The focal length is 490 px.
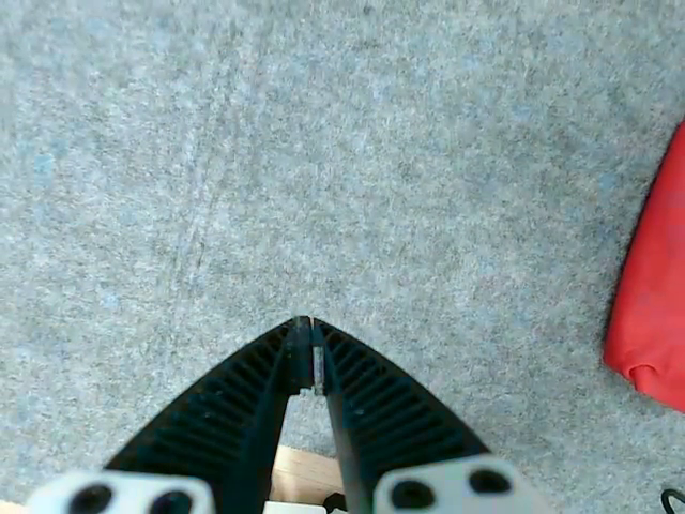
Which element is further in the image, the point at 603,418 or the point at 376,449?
the point at 603,418

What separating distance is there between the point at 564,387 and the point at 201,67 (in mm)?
247

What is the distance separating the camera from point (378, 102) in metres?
0.22

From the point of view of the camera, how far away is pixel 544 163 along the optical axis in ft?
0.76

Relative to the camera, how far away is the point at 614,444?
0.28 meters

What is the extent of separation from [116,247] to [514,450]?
0.24 m

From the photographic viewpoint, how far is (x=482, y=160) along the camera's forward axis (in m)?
0.23

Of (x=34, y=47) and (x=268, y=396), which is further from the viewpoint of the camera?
(x=34, y=47)

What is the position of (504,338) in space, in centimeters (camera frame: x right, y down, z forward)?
(9.2, 4.6, 25.9)

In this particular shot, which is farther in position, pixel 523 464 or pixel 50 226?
pixel 523 464

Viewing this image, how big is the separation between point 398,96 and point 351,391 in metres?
0.16

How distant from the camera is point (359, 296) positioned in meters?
0.25

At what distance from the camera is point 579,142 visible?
22.9 cm

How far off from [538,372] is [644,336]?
56 mm

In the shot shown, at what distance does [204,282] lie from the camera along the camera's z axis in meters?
0.25

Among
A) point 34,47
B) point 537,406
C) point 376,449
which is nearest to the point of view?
point 376,449

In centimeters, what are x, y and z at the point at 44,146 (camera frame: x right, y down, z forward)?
(-13.3, -4.9, 22.7)

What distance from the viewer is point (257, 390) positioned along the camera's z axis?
0.337 feet

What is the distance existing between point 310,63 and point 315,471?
221 millimetres

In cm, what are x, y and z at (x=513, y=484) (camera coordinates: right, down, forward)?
(2.7, 3.5, 7.4)

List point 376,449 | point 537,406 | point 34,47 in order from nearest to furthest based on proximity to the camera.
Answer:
1. point 376,449
2. point 34,47
3. point 537,406

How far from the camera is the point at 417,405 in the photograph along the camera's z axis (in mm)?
96

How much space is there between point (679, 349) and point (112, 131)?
0.28 metres
